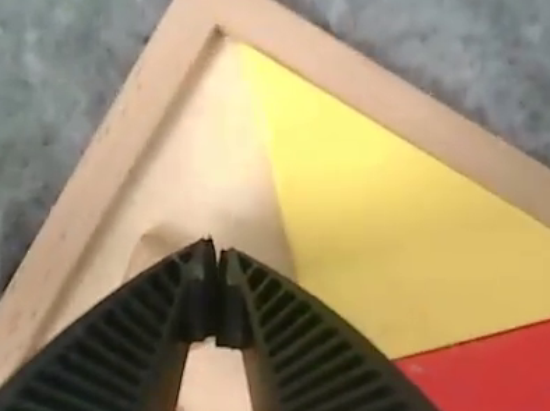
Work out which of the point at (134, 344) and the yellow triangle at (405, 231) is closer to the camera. point at (134, 344)
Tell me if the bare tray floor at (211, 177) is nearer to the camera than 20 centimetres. Yes.
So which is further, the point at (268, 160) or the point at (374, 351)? point at (268, 160)
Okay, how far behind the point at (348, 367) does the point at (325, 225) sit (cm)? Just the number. 3.1
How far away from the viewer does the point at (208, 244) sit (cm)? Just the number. 12.5
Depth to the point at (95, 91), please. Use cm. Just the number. 12.6
